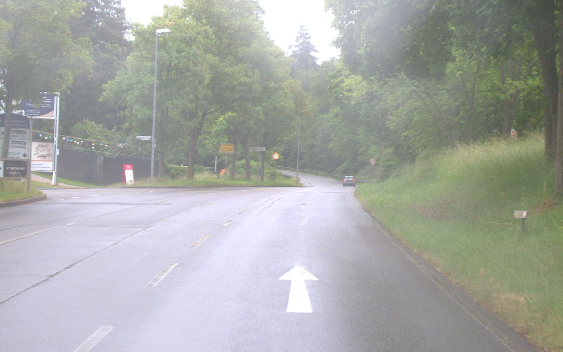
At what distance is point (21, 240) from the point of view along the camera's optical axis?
20219 mm

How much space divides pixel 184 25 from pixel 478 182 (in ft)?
106

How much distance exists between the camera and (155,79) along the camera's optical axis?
6794 cm

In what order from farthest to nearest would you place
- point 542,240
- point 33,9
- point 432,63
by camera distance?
point 33,9, point 432,63, point 542,240

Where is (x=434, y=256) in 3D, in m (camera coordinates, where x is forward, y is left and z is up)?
(18.40, -2.29, -1.20)

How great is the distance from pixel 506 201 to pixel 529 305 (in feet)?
59.5

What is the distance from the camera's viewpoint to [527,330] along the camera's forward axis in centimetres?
1084

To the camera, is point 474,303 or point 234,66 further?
point 234,66

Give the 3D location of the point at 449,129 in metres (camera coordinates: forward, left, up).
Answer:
(61.92, -8.48, 2.36)

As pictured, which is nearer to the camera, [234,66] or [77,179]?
[77,179]

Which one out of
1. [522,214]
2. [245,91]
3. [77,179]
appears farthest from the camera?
[245,91]

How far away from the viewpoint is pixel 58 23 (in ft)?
147

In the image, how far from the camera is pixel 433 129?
204 ft

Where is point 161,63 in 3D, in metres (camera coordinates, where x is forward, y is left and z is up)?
(77.35, 7.62, 7.05)

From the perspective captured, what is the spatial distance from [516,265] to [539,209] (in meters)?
9.08

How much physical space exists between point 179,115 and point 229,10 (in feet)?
32.6

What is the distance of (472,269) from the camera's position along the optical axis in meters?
15.7

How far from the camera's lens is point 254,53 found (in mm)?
79363

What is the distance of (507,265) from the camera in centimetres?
1669

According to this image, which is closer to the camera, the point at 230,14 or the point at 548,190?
the point at 548,190

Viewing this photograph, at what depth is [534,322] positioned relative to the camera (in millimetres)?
11164

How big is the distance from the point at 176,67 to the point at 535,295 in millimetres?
58582

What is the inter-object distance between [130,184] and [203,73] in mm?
9519
